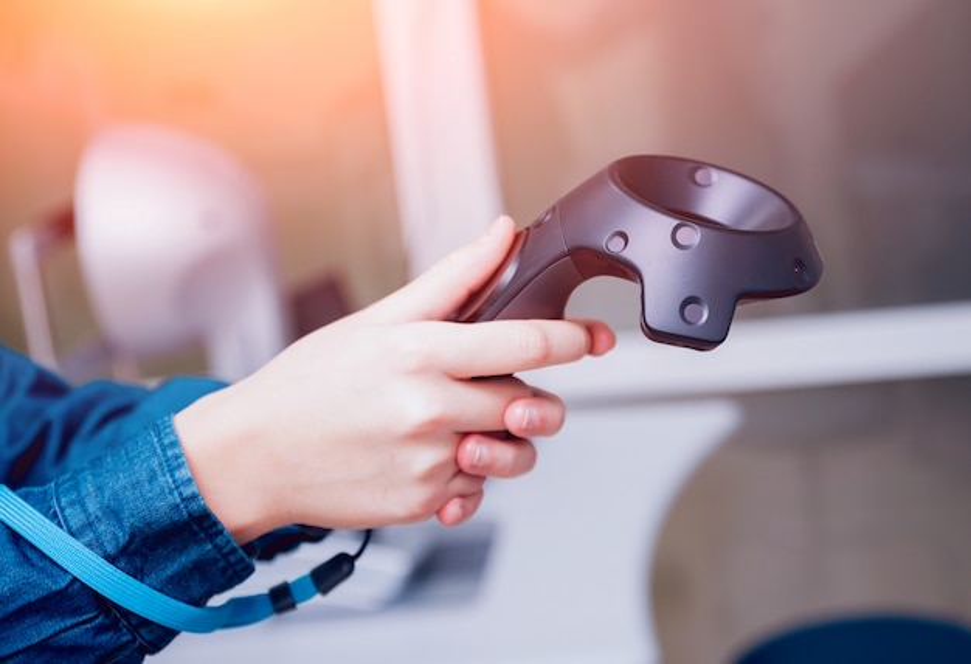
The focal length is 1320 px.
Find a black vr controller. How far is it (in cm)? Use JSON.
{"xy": [658, 249], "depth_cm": 55.3}
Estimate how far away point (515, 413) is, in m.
0.59
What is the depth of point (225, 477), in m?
0.59
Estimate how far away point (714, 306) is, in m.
0.54
